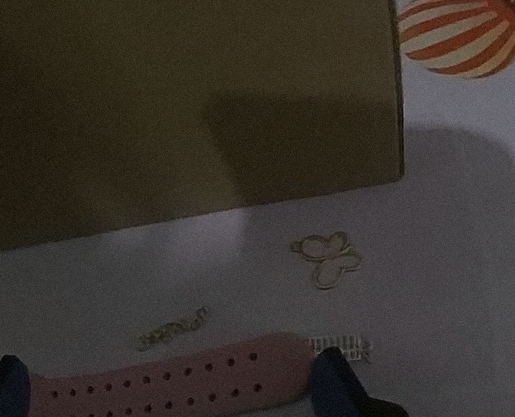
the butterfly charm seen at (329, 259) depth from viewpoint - 14.3 cm.
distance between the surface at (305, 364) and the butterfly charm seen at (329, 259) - 3.3 cm.
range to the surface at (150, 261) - 15.8 cm.
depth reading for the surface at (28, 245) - 17.4 cm.
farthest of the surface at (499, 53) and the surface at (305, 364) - The surface at (499, 53).
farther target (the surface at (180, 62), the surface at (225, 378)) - The surface at (225, 378).
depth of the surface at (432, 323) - 12.5 cm.
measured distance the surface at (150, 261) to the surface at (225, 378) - 5.1 cm.
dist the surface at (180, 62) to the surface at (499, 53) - 13.8 cm.
